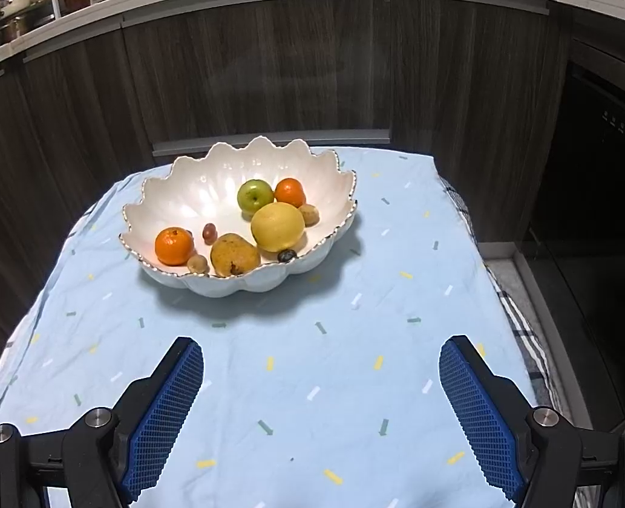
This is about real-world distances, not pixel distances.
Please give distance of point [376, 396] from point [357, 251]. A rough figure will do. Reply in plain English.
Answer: Best guess: 0.18 m.
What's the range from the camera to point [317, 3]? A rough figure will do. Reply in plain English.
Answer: It's 0.62 m away.
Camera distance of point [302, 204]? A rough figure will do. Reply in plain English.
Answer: Somewhere near 0.46 m.
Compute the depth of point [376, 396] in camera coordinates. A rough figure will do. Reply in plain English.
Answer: Close to 0.29 m.
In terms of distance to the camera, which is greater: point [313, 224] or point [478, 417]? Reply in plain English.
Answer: My answer is point [313, 224].
